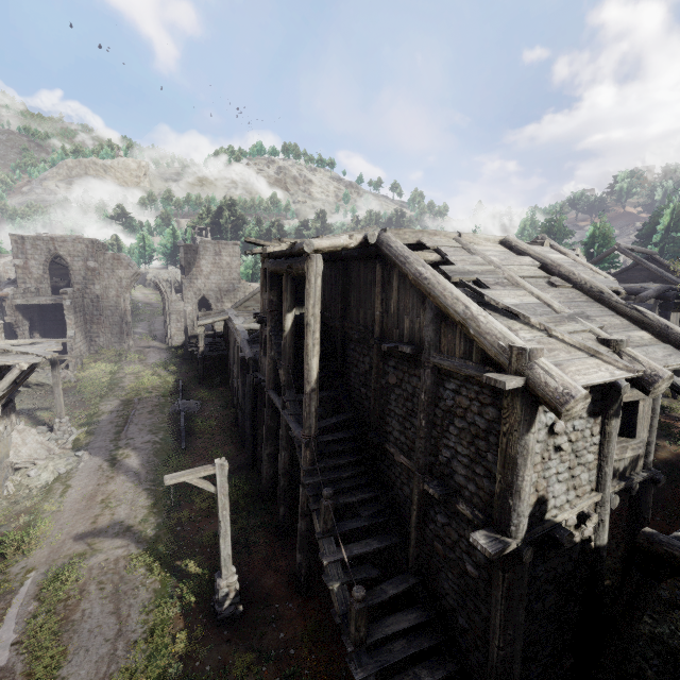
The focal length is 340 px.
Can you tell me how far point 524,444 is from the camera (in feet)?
19.0

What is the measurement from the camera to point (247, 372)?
1827 centimetres

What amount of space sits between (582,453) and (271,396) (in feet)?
32.5

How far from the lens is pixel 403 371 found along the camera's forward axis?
9.15m

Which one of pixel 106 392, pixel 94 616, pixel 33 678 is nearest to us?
pixel 33 678

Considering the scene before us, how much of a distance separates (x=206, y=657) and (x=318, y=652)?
115 inches

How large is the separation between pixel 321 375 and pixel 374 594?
659 cm

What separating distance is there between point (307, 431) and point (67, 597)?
351 inches

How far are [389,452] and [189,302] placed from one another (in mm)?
32413

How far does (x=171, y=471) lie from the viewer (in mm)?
16281

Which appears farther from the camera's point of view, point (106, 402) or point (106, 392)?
point (106, 392)

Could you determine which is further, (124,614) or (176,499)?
(176,499)

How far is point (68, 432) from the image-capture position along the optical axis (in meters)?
18.7

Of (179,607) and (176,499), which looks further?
(176,499)

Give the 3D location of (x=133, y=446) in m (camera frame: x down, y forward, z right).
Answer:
(5.71, 18.17, -11.05)

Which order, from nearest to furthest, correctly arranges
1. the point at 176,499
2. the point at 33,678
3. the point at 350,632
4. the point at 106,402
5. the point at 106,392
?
the point at 350,632 < the point at 33,678 < the point at 176,499 < the point at 106,402 < the point at 106,392

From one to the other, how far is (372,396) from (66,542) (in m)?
12.2

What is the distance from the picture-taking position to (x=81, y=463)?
1644 cm

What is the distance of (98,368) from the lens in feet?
93.5

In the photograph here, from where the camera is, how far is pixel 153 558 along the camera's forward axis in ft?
38.0

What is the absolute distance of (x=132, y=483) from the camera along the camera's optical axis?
1532 centimetres

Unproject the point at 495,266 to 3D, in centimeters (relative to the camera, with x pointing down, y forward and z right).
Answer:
(-201, 927, 425)

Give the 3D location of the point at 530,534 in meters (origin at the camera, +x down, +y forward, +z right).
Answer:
(3.49, 6.09, 3.42)
